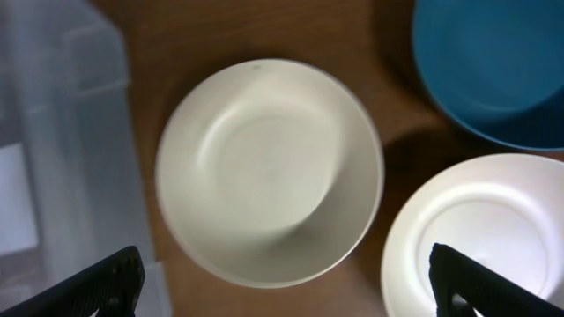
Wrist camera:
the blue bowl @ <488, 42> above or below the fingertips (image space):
Above
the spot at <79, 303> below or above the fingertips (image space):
Below
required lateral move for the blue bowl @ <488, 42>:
Right
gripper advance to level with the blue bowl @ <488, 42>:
9 inches
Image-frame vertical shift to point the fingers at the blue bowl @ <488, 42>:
Up
